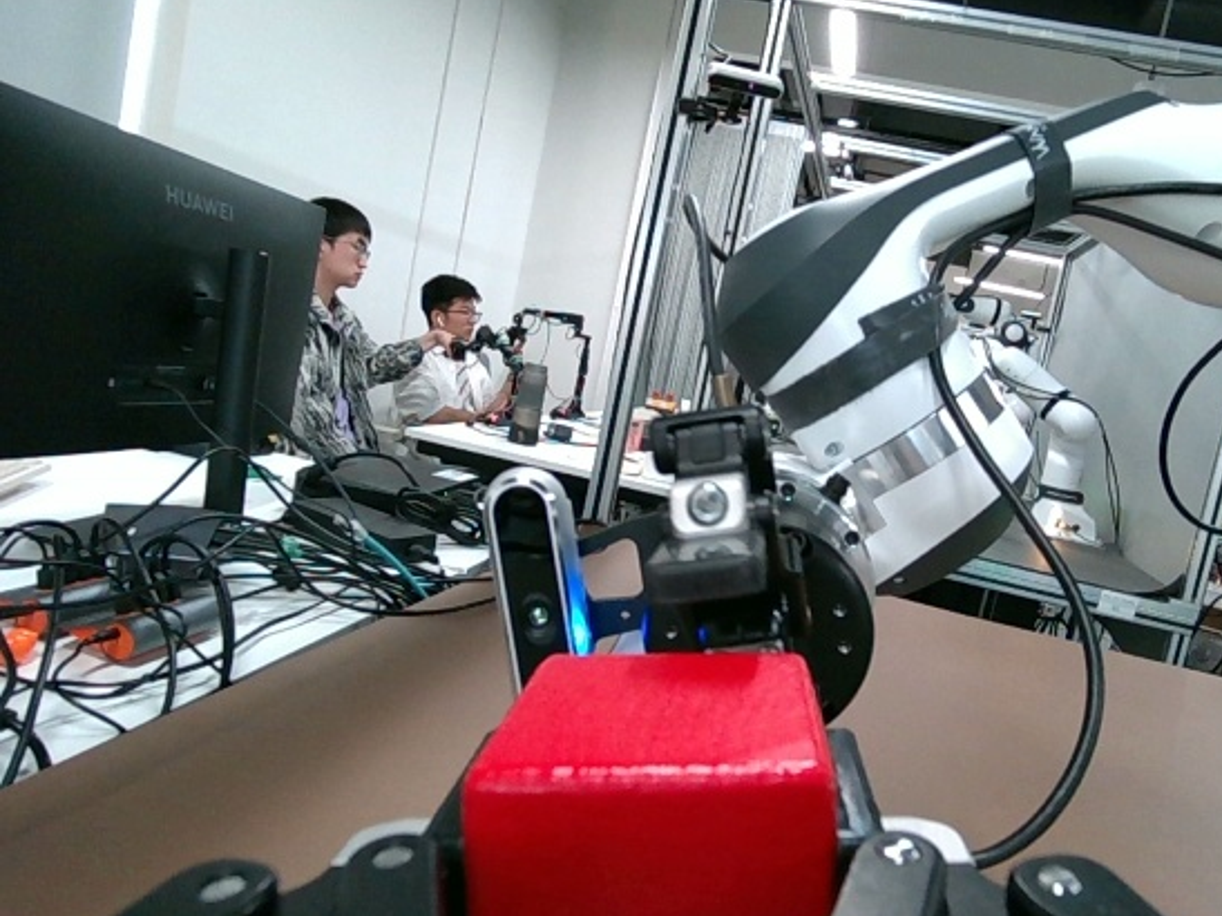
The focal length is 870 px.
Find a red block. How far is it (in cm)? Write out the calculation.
Pixel: (648, 800)
Edges: (463, 814), (834, 814)
Size in pixels = 834 - 463 = 371 px
Real size ≈ 4.8 cm
Distance from the camera = focal length * real size / size in pixels = 870 * 4.8 / 371 = 11.3 cm
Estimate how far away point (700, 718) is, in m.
0.127
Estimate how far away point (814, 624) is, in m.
0.301
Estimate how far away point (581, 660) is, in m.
0.151
